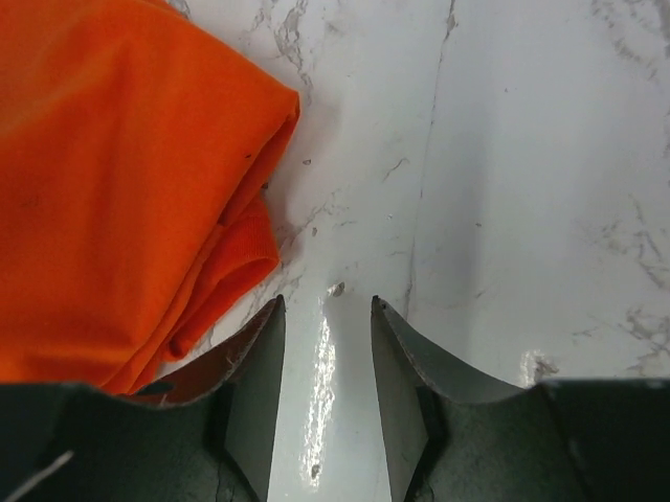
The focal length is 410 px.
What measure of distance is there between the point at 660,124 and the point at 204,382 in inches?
6.78

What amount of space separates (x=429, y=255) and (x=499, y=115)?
62 mm

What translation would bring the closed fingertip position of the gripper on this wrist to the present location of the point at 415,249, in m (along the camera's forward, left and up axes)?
(0.019, -0.036, 0.022)

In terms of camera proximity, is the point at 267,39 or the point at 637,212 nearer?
the point at 637,212

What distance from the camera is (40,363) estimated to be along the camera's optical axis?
0.16 metres

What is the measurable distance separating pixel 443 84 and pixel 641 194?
85 millimetres

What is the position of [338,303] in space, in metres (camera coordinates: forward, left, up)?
(0.176, -0.002, -0.022)

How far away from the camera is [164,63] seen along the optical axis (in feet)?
0.54

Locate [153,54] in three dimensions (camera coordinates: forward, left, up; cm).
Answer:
(16.8, 7.4, 8.2)

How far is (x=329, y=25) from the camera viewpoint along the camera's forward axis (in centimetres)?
18.6

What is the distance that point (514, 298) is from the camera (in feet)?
0.51

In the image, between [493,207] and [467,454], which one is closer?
[467,454]

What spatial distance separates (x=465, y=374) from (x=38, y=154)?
18.3 cm

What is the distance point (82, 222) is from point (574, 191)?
194 mm

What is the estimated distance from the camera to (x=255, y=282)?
181 millimetres

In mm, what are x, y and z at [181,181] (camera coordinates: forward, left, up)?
(156, 58, 27)

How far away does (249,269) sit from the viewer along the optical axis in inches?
6.93

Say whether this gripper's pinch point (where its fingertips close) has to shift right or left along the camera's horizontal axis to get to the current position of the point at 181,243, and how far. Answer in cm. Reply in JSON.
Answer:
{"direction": "left", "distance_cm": 5.6}

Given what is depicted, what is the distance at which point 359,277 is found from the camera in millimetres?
174

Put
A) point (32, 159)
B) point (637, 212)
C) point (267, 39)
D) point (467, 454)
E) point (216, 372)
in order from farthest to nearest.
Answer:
point (267, 39) > point (32, 159) > point (637, 212) > point (216, 372) > point (467, 454)

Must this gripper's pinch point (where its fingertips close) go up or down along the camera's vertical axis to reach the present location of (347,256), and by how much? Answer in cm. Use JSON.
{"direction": "up", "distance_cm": 1.9}

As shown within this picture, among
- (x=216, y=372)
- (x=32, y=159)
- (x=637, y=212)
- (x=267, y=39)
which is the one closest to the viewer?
(x=216, y=372)

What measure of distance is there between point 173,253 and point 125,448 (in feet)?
0.41

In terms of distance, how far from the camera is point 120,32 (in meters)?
0.17

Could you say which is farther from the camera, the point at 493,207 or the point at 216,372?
the point at 493,207

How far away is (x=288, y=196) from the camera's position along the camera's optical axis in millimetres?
187

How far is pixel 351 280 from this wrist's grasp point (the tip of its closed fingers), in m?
0.03
